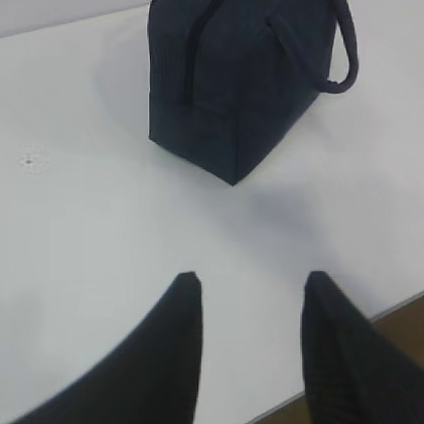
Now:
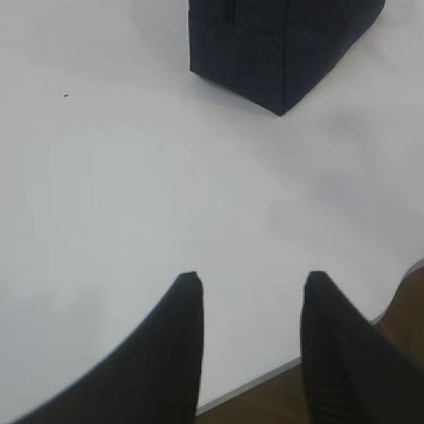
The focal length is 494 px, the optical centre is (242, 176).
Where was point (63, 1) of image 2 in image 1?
[25, 61]
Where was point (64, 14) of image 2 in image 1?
[26, 75]
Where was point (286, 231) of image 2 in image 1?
[236, 300]
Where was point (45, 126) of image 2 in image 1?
[7, 191]
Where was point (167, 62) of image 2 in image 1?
[127, 128]
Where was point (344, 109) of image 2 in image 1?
[291, 179]
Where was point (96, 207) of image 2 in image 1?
[56, 277]
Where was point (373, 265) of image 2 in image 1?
hidden
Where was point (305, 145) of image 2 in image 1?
[255, 215]
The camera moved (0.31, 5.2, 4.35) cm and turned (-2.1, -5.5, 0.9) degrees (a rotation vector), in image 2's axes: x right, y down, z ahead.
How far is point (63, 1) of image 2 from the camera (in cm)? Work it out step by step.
Match in image 1: (25, 61)
Lens distortion: small
With the camera's turn undone = (25, 61) rotated by (2.1, 5.5, -0.9) degrees = (76, 49)
Shift in y = 49 - 1 = 48 px
Pixels from centre = 49 - 176 = -127 px
Depth = (focal length × move down - pixels from centre × move ahead) / shift = (494 × 5.2 - (-127) × 4.35) / 48 = (2568.8 - (-552.45)) / 48 = 3121.25 / 48 = 65.0 cm
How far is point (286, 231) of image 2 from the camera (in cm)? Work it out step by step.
Match in image 1: (236, 300)
Lens distortion: small
With the camera's turn undone = (236, 300) rotated by (2.1, 5.5, -0.9) degrees = (285, 281)
Shift in y = 281 - 231 = 50 px
Pixels from centre = 281 - 176 = 105 px
Depth = (focal length × move down - pixels from centre × move ahead) / shift = (494 × 5.2 - 105 × 4.35) / 50 = (2568.8 - 456.75) / 50 = 2112.05 / 50 = 42.2 cm
